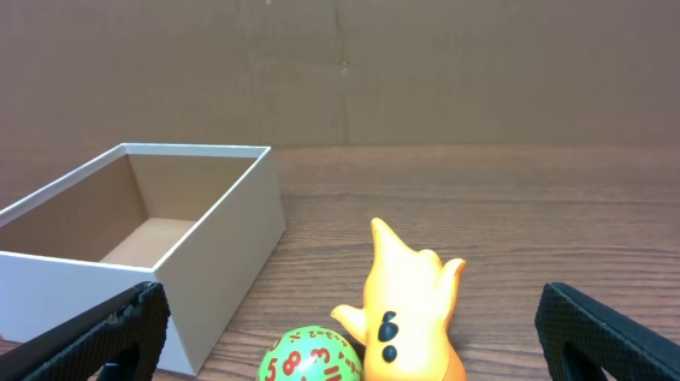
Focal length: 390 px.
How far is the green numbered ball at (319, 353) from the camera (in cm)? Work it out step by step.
True size ~ 5.2 cm
Endpoints: (266, 353), (354, 353)
Apparent size = 354 - 266 = 88 px
Distance = focal length * true size / apparent size = 390 * 5.2 / 88 = 23.0 cm
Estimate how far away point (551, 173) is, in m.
0.51
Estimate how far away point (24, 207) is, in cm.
33.8
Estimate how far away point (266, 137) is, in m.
0.66
